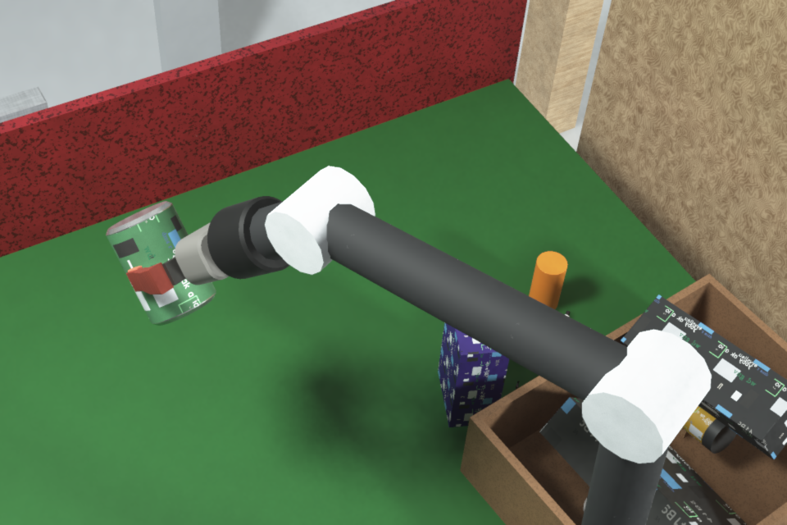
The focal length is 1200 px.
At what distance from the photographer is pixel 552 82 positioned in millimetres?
2677

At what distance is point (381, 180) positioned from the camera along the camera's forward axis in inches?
71.67

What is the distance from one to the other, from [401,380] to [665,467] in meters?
0.368

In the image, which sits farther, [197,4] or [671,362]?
[197,4]

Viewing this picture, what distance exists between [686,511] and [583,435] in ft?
0.456

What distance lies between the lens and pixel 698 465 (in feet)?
4.982

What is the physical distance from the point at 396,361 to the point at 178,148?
0.442 m

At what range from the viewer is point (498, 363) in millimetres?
1444

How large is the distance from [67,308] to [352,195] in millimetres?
733

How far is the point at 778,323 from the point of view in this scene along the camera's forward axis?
1929 millimetres

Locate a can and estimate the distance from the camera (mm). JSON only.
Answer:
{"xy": [153, 247], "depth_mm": 1197}

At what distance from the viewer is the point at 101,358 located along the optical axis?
1.580 metres

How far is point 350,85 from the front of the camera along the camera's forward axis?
1805 millimetres

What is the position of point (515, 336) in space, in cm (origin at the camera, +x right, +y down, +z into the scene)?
(9.2, 5.6, 90.4)

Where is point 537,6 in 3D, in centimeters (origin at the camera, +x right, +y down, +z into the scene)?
(31.4, -55.8, 262.1)

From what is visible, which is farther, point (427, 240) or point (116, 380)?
point (427, 240)

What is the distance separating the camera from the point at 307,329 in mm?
1630

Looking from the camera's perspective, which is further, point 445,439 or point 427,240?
point 427,240
